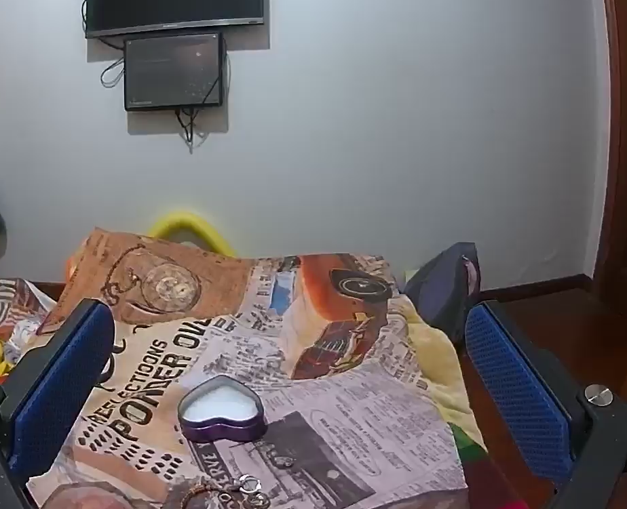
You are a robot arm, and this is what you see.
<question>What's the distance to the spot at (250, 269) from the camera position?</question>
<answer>I'd say 108.9 cm.</answer>
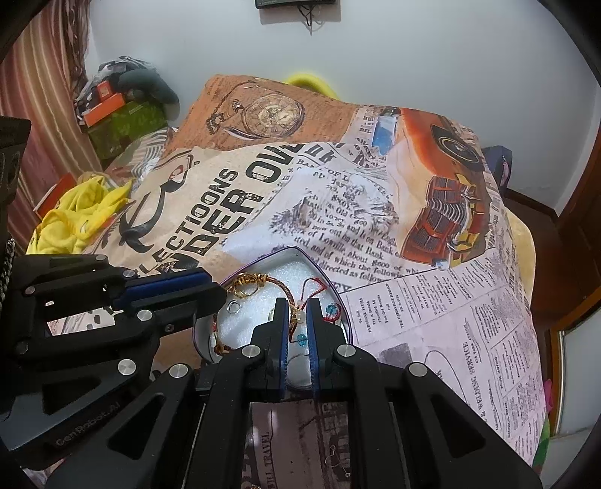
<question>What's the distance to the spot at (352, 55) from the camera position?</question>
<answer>I'd say 82.4 cm.</answer>
